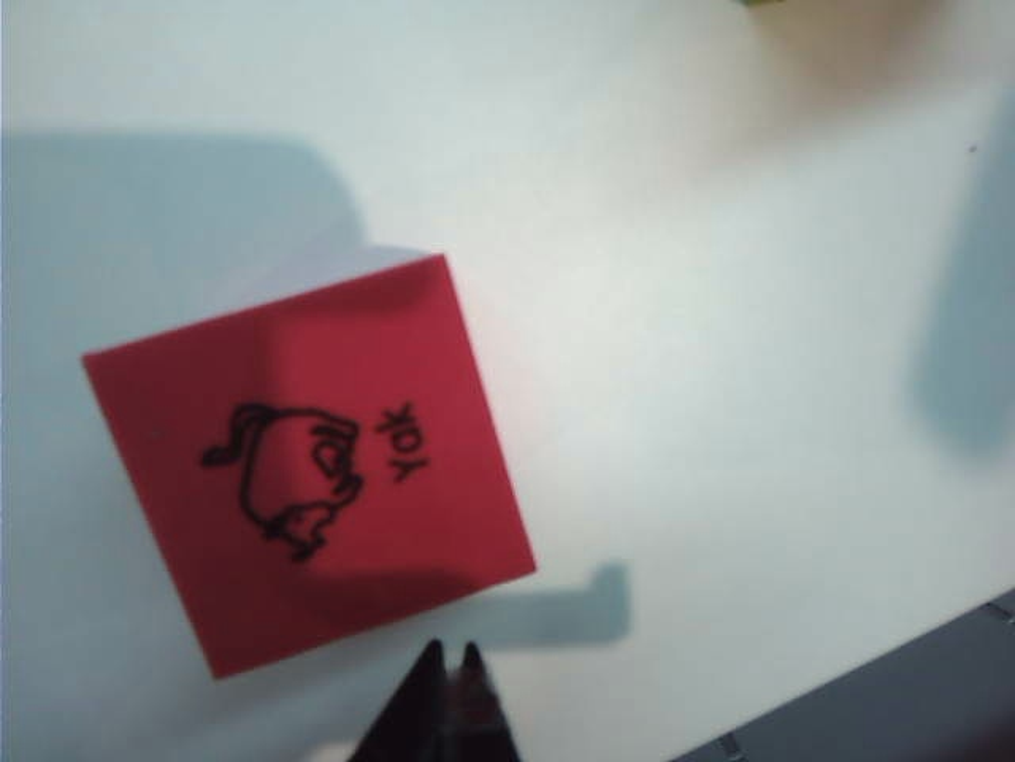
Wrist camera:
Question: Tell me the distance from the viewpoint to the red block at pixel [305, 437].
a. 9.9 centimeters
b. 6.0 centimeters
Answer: a

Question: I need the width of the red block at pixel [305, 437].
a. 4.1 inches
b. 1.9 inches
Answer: b

